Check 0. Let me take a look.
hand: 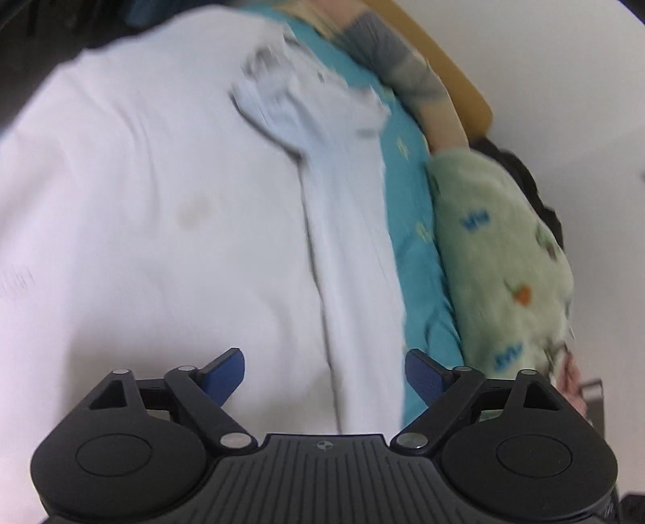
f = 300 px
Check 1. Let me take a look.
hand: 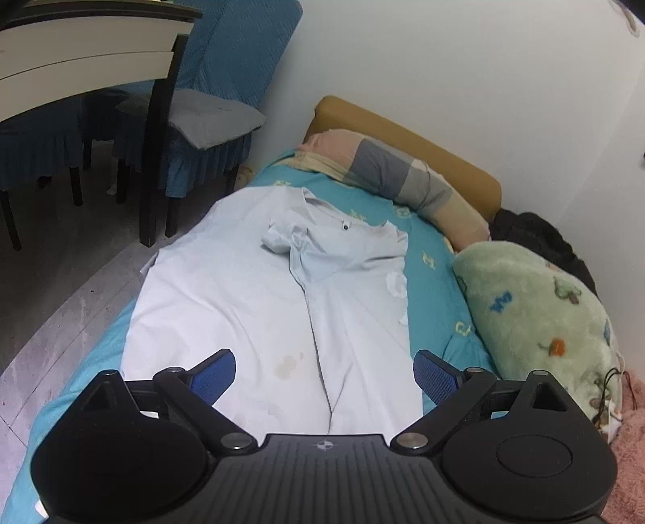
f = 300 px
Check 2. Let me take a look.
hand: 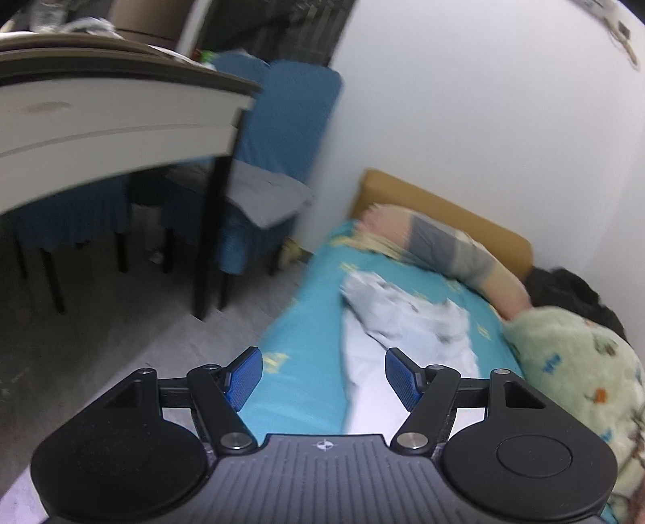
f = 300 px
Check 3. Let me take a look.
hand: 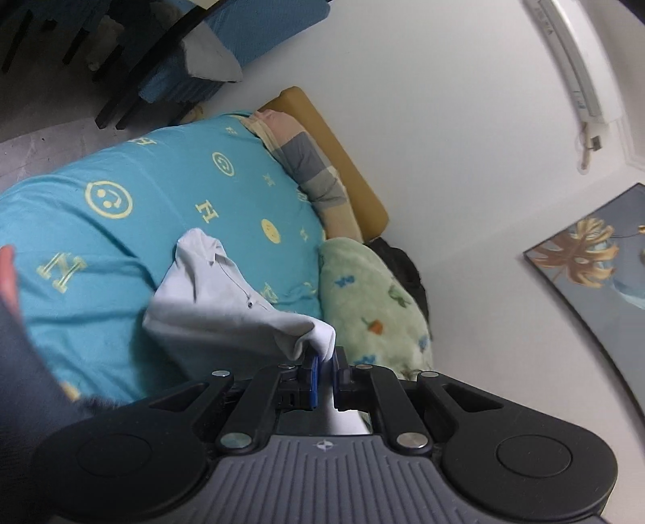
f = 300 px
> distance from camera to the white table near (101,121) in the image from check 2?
28.4 cm
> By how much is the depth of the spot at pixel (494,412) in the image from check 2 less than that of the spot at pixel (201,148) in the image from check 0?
15.6 cm
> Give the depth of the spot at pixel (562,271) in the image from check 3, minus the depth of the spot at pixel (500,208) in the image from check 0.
54.6 cm
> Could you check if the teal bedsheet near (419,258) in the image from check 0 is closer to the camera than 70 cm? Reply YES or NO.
YES
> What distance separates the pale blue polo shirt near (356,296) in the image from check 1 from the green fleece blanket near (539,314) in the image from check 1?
36.2 cm
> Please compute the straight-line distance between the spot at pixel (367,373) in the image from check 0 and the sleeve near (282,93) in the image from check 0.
30.6 cm
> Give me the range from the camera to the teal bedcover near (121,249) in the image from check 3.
31.9 cm
